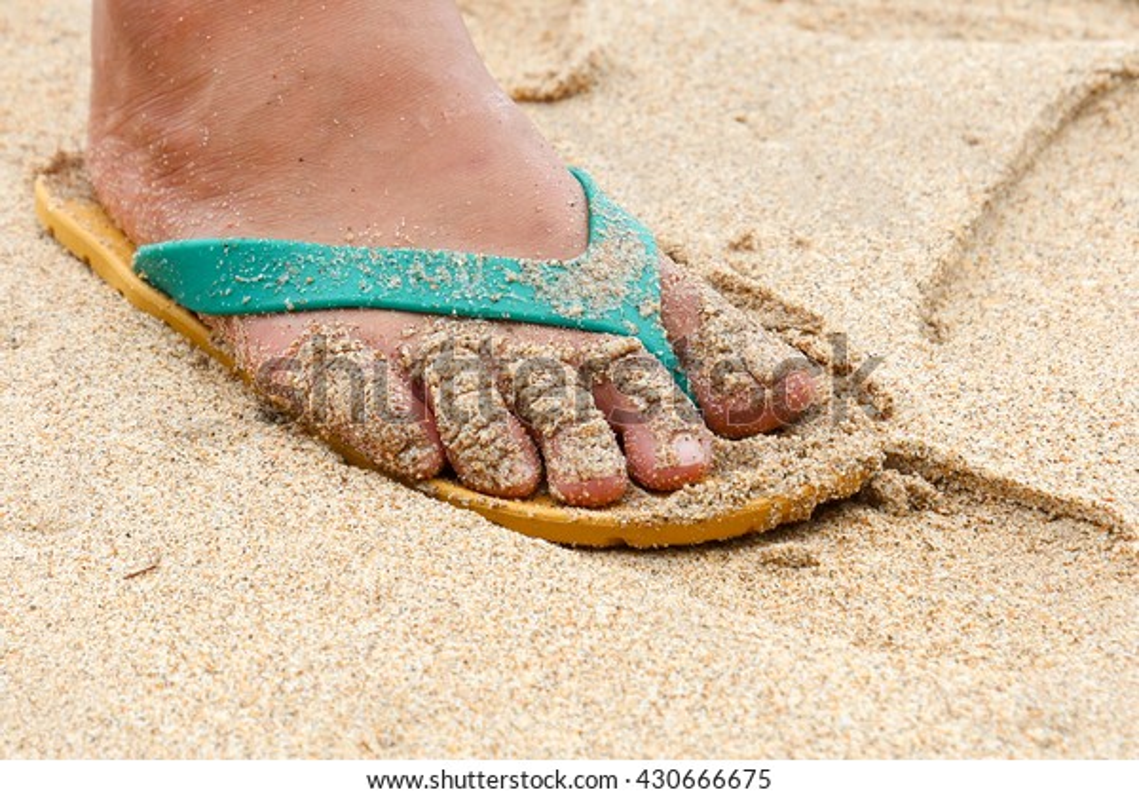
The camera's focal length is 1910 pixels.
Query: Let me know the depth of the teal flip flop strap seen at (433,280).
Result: approx. 45.5 cm
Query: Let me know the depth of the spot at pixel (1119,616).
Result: approx. 40.5 cm
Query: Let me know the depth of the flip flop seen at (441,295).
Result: approx. 45.4 cm
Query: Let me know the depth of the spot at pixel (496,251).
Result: approx. 46.0 cm
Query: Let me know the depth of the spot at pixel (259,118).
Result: approx. 47.2 cm
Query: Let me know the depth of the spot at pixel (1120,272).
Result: approx. 51.4 cm
